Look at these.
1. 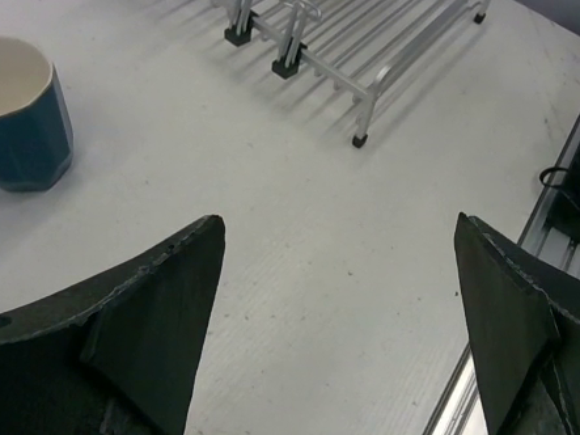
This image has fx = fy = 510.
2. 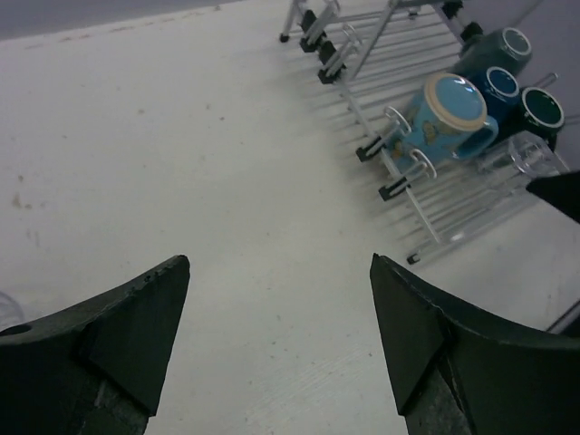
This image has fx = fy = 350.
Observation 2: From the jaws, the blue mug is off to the right as seen in the photo.
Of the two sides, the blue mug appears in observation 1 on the left.
